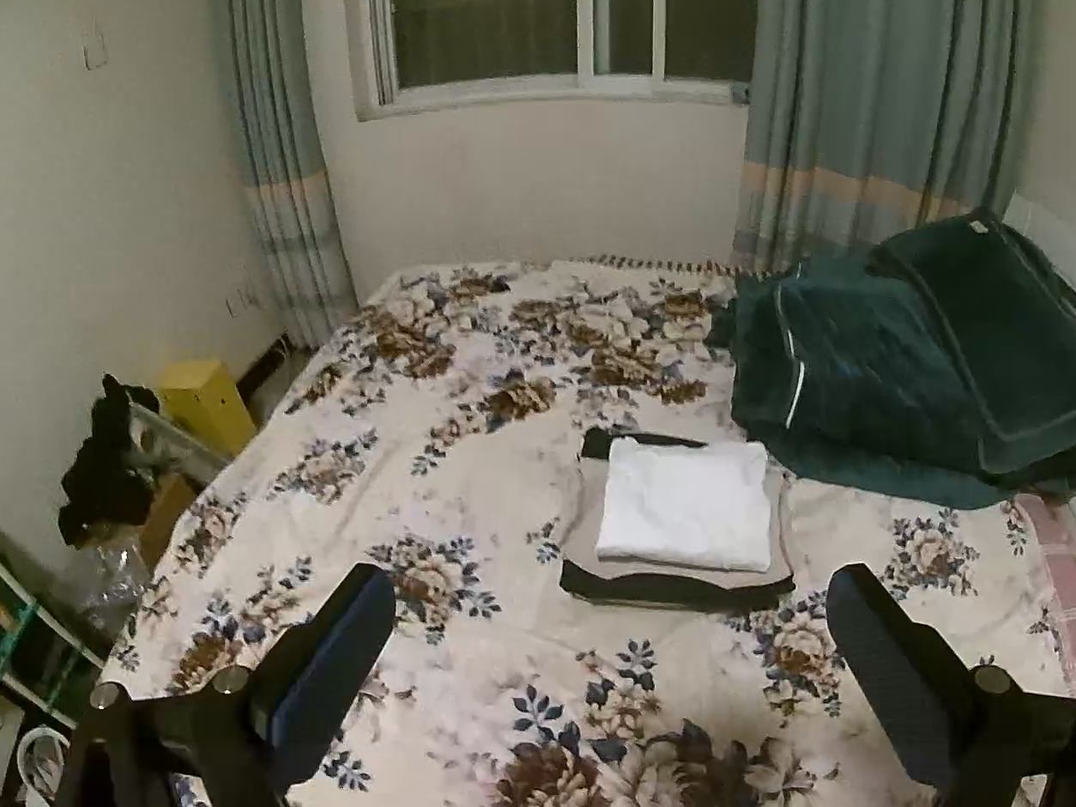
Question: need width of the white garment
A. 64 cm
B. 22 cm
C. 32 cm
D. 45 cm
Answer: B. 22 cm

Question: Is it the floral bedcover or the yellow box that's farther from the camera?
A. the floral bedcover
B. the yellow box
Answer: B. the yellow box

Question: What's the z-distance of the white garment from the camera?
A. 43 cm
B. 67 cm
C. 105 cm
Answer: B. 67 cm

